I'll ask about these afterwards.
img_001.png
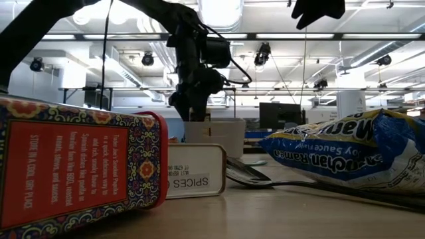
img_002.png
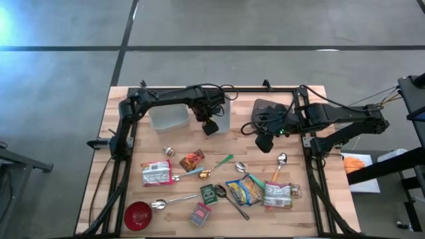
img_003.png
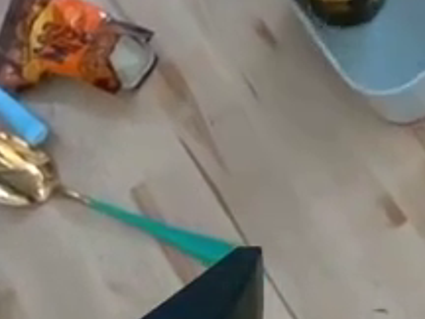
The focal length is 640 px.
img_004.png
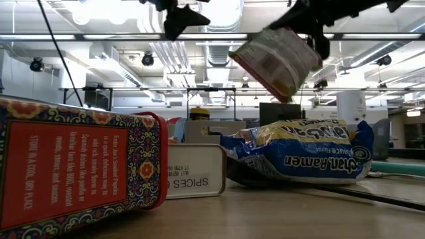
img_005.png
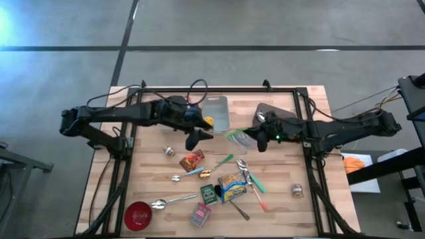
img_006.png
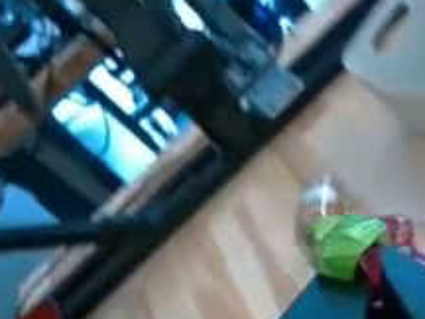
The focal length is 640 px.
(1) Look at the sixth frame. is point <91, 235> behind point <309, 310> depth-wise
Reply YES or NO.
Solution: YES
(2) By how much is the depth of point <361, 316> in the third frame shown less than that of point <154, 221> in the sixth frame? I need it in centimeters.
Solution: 33.3
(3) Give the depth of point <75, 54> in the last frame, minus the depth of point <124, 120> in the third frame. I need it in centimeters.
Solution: 122.4
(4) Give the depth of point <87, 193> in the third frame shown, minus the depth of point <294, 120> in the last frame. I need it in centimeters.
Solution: -26.2
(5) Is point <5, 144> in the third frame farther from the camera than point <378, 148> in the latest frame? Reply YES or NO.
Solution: NO
